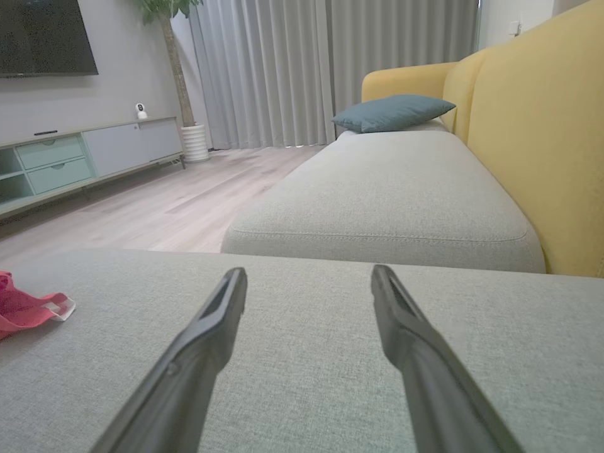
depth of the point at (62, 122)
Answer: 2367 mm
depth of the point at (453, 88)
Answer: 1735 mm
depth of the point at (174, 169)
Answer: 3178 mm
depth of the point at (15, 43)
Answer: 1977 mm
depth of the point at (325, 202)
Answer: 594 mm
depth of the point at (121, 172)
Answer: 2457 mm
